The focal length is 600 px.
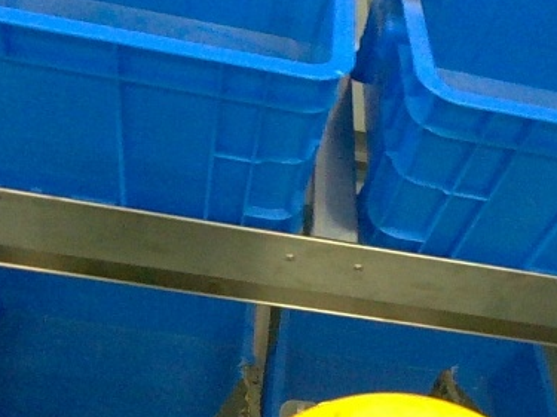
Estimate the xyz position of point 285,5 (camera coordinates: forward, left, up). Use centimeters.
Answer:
(65.2, -0.8, 21.6)

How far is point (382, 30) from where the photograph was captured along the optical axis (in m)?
0.471

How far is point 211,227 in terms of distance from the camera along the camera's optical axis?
449 millimetres

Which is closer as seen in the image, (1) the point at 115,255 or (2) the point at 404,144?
(2) the point at 404,144

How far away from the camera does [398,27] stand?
45.1 cm

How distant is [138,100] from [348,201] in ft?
0.641

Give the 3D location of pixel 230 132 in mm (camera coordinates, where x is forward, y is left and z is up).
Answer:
(396, 31, 49)

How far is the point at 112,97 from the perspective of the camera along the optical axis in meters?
0.381

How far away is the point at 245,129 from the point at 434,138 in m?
0.124

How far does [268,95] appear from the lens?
0.372 metres

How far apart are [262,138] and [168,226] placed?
106 mm

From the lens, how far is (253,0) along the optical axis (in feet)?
2.137

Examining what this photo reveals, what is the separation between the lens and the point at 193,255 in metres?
0.473

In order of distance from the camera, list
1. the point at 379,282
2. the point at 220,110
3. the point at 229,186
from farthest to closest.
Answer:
the point at 379,282, the point at 229,186, the point at 220,110

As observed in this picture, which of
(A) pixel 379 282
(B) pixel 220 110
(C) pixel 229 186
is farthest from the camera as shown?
(A) pixel 379 282

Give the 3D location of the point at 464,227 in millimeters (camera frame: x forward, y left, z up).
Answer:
(449, -141, -15)

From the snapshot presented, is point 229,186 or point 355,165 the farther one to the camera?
point 355,165

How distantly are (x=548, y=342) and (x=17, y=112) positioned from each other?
19.13 inches

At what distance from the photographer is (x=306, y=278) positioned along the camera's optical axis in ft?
1.598

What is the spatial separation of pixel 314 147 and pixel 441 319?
0.218m

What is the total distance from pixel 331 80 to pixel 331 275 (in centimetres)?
18.0

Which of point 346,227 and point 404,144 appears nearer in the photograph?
point 404,144

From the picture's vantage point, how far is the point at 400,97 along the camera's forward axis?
43.0cm
